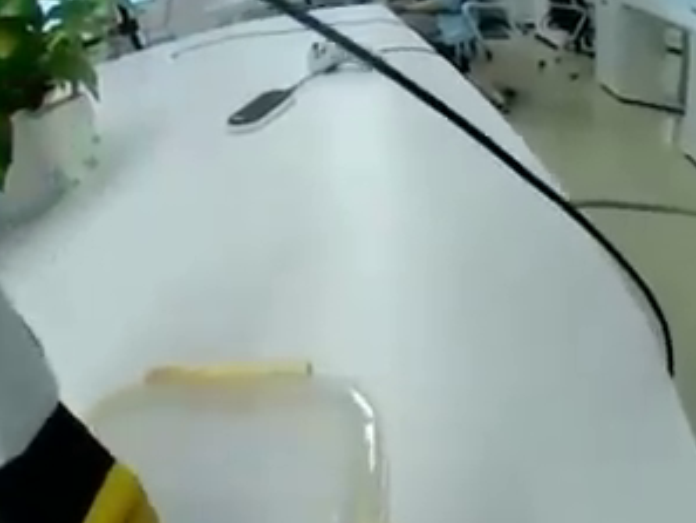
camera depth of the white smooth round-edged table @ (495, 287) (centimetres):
30.1
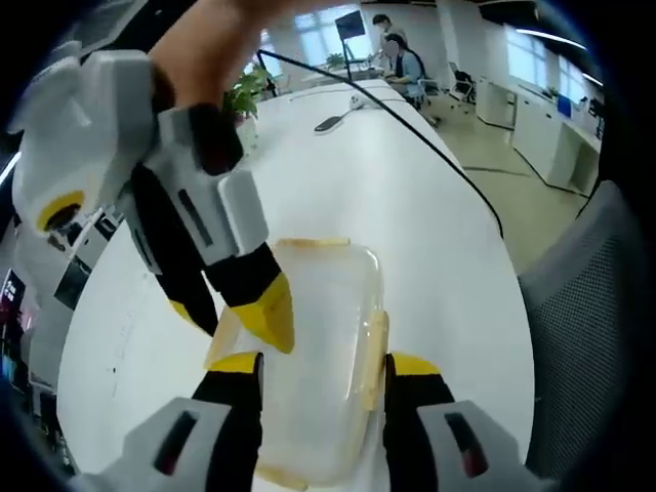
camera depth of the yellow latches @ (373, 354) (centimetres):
11.2
